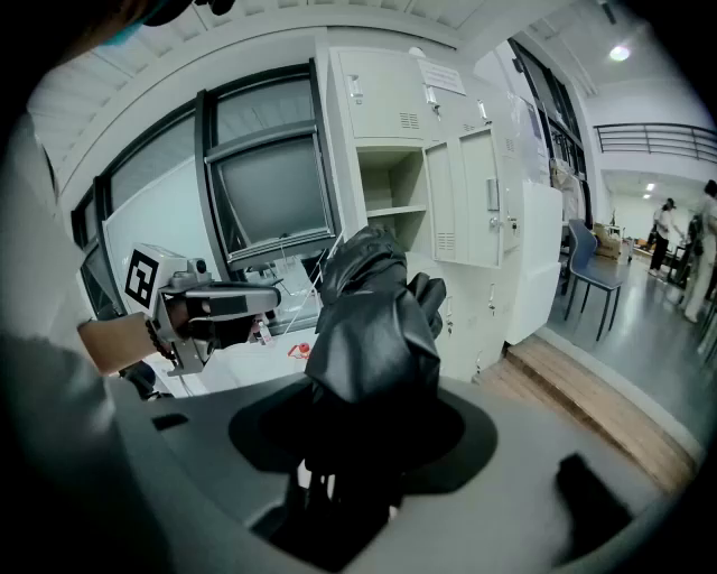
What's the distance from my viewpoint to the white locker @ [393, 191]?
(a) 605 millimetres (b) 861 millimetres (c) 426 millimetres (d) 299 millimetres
b
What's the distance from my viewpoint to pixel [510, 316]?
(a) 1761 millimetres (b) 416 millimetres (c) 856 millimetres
c
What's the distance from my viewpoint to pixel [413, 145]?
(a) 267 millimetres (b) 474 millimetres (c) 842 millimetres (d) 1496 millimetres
b
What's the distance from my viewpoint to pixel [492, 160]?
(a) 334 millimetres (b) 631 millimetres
a
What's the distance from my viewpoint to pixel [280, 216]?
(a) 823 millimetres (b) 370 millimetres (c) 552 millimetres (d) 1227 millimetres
d
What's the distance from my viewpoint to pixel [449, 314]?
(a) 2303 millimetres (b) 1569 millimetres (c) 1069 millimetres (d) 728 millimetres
d
